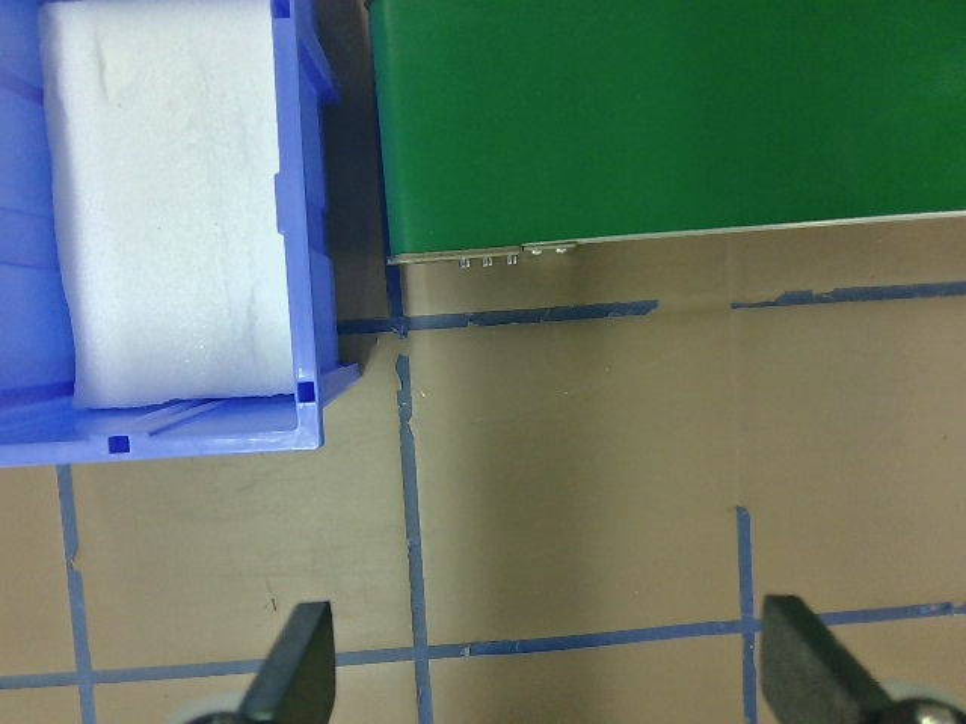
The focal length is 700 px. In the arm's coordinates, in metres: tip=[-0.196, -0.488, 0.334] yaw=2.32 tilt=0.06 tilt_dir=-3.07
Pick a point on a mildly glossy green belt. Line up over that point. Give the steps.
Mildly glossy green belt: pixel (545, 121)
Where the gripper would land: (487, 417)
Gap right in the image ≈ 0.034 m
Gap up in the image ≈ 0.187 m
Image right, in the arm's axes = (cos(yaw), sin(yaw)) = (cos(2.32), sin(2.32)) = (-0.681, 0.732)
Image up, in the arm's axes = (-sin(yaw), cos(yaw)) = (-0.732, -0.681)
Move = gap right × image right + gap up × image up = 0.034 × (-0.681, 0.732) + 0.187 × (-0.732, -0.681) = (-0.160, -0.102) m
New position = tip + move = (-0.196, -0.488) + (-0.160, -0.102) = (-0.356, -0.590) m
Distance to move = √((-0.160)² + (-0.102)²) = 0.190 m
Lined up to begin with (within 0.02 m)? 0.190 ≥ 0.02, so no
